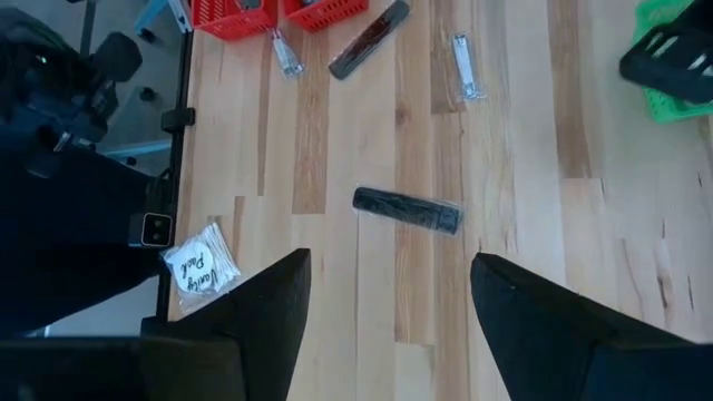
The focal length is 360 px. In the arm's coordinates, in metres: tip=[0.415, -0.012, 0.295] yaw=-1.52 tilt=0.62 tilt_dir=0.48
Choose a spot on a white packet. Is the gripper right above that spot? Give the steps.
White packet: at (204, 269)
Spot straight below the gripper: (445, 271)
Offset right in the picture ≈ -0.297 m
Offset up in the picture ≈ 0.002 m
Picture right, in the arm's axes = (cos(yaw), sin(yaw)) = (cos(-1.52), sin(-1.52)) = (0.051, -0.999)
Picture up, in the arm's axes = (-sin(yaw), cos(yaw)) = (0.999, 0.051)
Move = offset right × picture right + offset up × picture up = -0.297 × (0.051, -0.999) + 0.002 × (0.999, 0.051) = (-0.013, 0.297) m
New position = tip + move = (0.415, -0.012) + (-0.013, 0.297) = (0.402, 0.285) m
Length of the move = √((-0.013)² + 0.297²) = 0.297 m
Lined up (within 0.02 m)? 0.297 ≥ 0.02, so no
